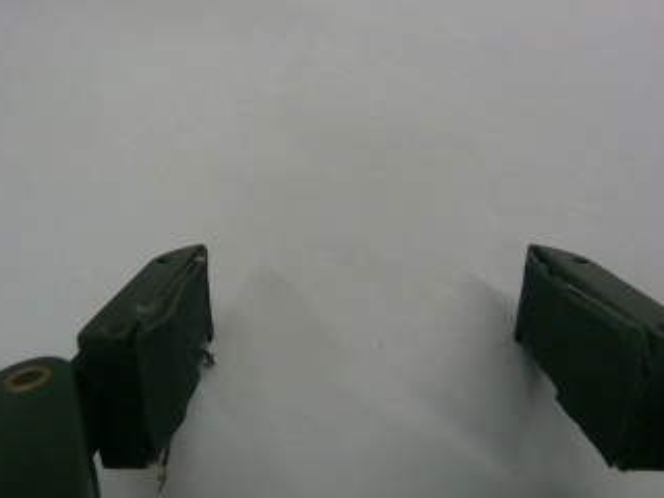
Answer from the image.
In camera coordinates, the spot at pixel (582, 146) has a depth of 0.133 m.
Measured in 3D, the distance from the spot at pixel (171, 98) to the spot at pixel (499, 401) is 0.127 m.
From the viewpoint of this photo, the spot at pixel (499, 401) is 0.097 m away.
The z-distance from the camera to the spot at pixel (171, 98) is 0.142 m.
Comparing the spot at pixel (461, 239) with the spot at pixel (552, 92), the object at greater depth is the spot at pixel (552, 92).
